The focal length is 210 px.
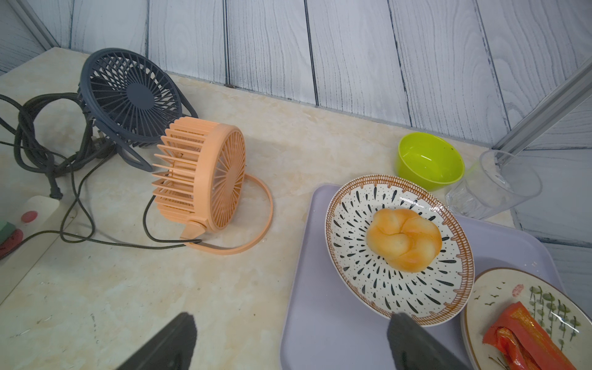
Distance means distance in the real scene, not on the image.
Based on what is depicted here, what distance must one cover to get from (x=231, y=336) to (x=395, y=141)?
442 millimetres

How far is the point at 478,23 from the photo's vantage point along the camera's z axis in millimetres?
338

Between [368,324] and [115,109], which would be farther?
[115,109]

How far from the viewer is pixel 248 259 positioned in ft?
0.963

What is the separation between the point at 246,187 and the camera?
1.160 ft

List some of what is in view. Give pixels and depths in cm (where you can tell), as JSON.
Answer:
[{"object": "cup", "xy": [500, 185]}, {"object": "bun", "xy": [403, 239], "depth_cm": 27.4}, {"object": "tray", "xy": [319, 319], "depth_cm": 25.8}, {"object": "bowl", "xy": [429, 161], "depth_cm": 39.6}, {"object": "plate", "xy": [352, 256], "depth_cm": 29.4}]

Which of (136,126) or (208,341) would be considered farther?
(136,126)

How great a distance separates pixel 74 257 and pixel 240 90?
1.340 feet

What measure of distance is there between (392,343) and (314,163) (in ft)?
1.054

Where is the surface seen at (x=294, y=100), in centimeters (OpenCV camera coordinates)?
(0.3, -21.8, 50.0)

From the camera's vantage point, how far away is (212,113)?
0.441 m

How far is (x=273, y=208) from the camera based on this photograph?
0.336 meters

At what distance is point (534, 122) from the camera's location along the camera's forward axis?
0.399 meters

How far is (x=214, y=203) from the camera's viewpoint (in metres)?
0.225

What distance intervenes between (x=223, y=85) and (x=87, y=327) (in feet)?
1.582

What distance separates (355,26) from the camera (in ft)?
1.229

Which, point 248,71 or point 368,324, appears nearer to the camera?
point 368,324

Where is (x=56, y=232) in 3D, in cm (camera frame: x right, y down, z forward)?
(-32.8, 4.5, 28.6)
